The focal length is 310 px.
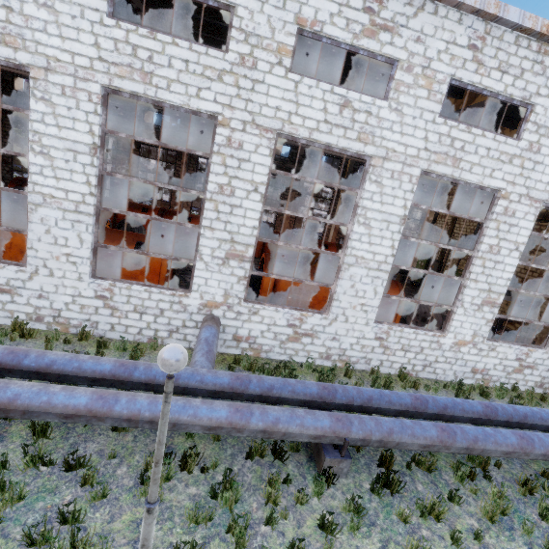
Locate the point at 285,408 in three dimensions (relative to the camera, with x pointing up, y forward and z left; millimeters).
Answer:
(-2667, 6119, -220)

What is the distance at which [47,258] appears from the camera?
347 inches

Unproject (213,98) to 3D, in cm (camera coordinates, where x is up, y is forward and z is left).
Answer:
(461, 816, 158)

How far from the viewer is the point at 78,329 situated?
9.45 m

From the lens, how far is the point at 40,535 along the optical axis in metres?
4.17

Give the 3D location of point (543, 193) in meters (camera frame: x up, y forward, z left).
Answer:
(2.63, 9.85, -8.78)

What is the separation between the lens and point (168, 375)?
134 inches

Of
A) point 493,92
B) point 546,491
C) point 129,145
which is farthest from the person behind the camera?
point 129,145

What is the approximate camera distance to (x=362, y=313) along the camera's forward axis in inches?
406

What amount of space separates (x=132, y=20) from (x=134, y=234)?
9793 millimetres

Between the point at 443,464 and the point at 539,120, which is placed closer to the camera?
the point at 443,464

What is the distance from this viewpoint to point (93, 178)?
27.5ft

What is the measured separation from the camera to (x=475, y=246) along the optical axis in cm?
1027

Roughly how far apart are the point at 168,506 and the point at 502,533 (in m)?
6.31

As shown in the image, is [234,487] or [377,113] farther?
[377,113]

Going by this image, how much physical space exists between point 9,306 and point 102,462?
616 centimetres

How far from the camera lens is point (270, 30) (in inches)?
310

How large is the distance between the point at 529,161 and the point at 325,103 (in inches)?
267

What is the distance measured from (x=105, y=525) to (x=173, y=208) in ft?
79.5

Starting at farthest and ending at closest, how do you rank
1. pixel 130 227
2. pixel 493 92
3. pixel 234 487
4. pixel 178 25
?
pixel 130 227, pixel 178 25, pixel 493 92, pixel 234 487

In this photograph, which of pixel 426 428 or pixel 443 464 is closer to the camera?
pixel 426 428

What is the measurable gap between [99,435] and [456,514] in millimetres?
7266

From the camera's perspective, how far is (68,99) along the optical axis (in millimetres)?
7852
